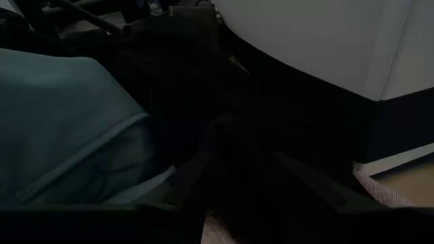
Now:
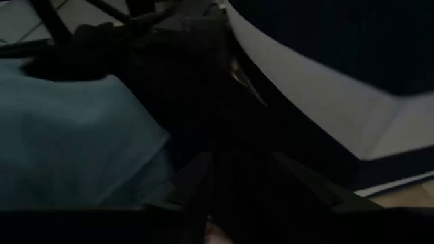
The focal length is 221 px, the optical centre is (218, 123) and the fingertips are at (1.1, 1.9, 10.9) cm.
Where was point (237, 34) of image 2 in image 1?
[228, 22]
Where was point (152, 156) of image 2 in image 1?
[125, 129]
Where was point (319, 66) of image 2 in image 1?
out of view
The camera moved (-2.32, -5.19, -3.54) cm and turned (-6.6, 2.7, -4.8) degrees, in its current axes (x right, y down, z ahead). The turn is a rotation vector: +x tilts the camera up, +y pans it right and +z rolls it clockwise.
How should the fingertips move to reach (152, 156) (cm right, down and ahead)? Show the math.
Match in image 1: (125, 129)
Lens distortion: small
Corrected for the turn = (125, 129) rotated by (6.6, -2.7, 4.8) degrees = (113, 95)
Disparity in y = 95 − 156 = -61 px
Pixels from centre = 95 − 123 = -28 px
Depth = (focal length × move down − pixels from centre × move ahead) / disparity = (221 × (-5.19) − (-28) × (-3.54)) / (-61) = (-1146.99 − 99.12) / (-61) = -1246.11 / (-61) = 20.4 cm
Right of the camera = (x − centre x) × depth / focal length = (152 − 218) × 20.4 / 221 = -6.1 cm
Down from the camera = (y − centre y) × depth / focal length = (156 − 123) × 20.4 / 221 = 3.0 cm
From the fingertips = (right, down, depth) − fingertips = (-6.1, 3.0, 20.4) − (1.1, 1.9, 10.9) = (-7.2, 1.1, 9.5) cm
Would the fingertips close on that exact spot? no
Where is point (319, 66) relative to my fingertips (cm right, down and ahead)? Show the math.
Match in image 1: out of view, so can't triangulate
Estimated depth ≈ 17.2 cm
Right of the camera = (x − centre x) × depth / focal length = (319 − 218) × 17.2 / 221 = 7.9 cm
Down from the camera = (y − centre y) × depth / focal length = (66 − 123) × 17.2 / 221 = -4.4 cm
From the fingertips = (right, down, depth) − fingertips = (7.9, -4.4, 17.2) − (1.1, 1.9, 10.9) = (6.8, -6.3, 6.3) cm
Would the fingertips close on that exact spot? no
